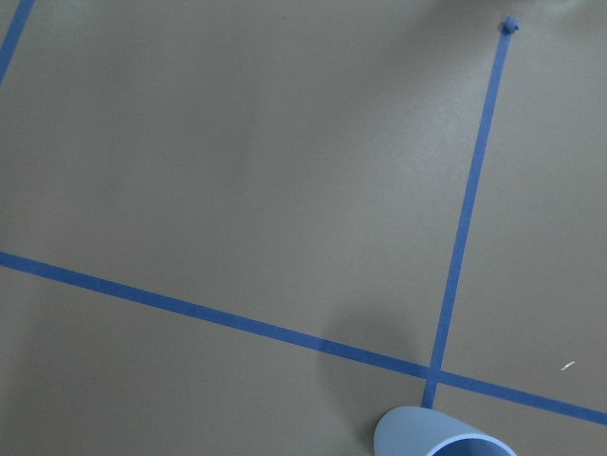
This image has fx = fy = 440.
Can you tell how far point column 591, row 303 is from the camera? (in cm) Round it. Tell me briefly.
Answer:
In camera coordinates, point column 591, row 303 has a depth of 39 centimetres.
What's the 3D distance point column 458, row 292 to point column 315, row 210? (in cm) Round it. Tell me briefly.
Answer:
The distance of point column 458, row 292 from point column 315, row 210 is about 14 centimetres.
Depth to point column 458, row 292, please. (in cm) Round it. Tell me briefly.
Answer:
Seen from the camera, point column 458, row 292 lies at a depth of 38 centimetres.
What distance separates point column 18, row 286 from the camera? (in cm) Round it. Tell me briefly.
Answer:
Seen from the camera, point column 18, row 286 lies at a depth of 32 centimetres.
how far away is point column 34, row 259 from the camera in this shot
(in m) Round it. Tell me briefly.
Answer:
The camera is separated from point column 34, row 259 by 0.33 metres.
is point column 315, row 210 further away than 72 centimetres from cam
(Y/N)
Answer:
N
